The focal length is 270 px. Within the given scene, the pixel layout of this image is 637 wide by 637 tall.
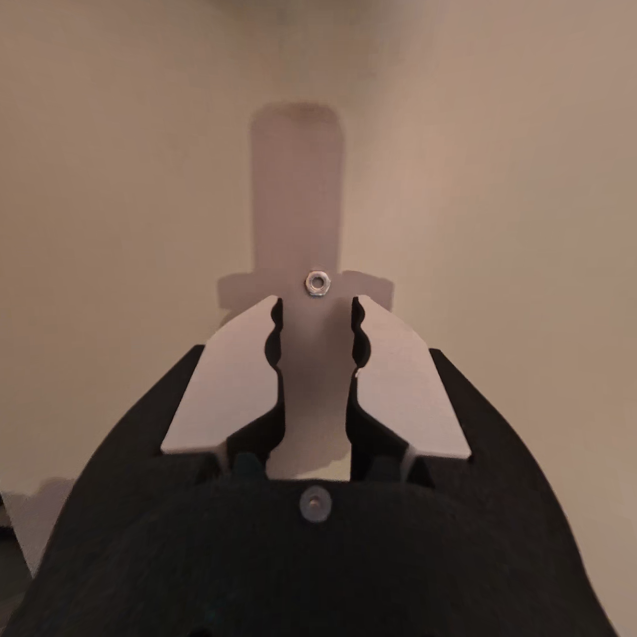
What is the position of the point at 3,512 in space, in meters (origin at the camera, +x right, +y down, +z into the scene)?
(-0.413, 0.255, 0.350)

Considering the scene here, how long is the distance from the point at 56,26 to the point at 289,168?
12.6cm

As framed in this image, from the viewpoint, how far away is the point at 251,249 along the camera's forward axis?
6.04 inches

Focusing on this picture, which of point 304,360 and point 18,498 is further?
point 18,498

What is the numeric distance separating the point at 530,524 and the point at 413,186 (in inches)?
5.73

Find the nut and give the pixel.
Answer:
(317, 283)

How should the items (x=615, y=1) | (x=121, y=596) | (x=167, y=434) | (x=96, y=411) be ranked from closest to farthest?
(x=121, y=596)
(x=167, y=434)
(x=615, y=1)
(x=96, y=411)

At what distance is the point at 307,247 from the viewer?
0.15 meters

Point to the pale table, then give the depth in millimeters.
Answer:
(482, 172), 143 millimeters

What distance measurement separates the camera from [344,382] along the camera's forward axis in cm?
17.3

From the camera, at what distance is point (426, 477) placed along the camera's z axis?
5.9 cm

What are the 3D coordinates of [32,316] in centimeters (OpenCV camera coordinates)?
(-17.4, -0.1, 16.3)

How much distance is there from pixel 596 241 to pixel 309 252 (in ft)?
0.53

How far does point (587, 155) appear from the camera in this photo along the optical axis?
14.0 centimetres

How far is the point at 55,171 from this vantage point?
144 millimetres

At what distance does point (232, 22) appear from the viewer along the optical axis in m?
0.13

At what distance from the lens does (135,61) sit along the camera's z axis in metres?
0.13

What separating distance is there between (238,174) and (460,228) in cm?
12.6

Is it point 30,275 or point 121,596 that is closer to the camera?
point 121,596
